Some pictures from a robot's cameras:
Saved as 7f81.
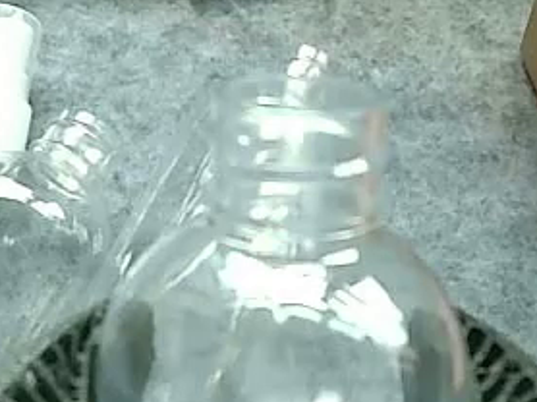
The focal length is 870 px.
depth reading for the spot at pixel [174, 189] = 22 centimetres
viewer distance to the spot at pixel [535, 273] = 22 centimetres
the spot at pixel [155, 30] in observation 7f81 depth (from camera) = 25 centimetres
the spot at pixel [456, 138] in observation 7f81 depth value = 23 centimetres
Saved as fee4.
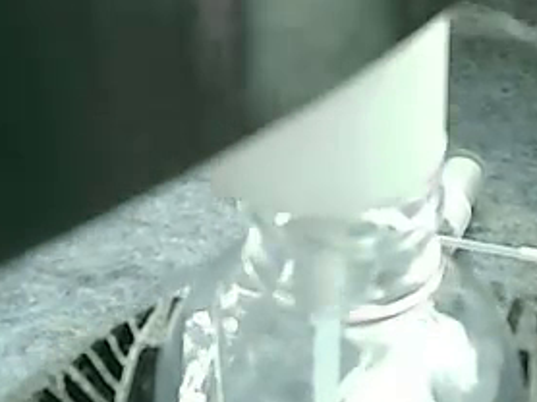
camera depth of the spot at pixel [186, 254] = 30 centimetres
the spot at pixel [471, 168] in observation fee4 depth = 30 centimetres
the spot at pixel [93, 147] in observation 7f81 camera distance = 23 centimetres
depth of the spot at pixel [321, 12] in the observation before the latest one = 25 centimetres
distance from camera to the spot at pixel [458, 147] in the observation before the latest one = 23 centimetres
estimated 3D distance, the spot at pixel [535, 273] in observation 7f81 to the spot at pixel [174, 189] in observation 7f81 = 9 centimetres
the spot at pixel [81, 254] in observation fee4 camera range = 30 centimetres
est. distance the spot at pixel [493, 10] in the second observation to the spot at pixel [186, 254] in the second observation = 21 centimetres
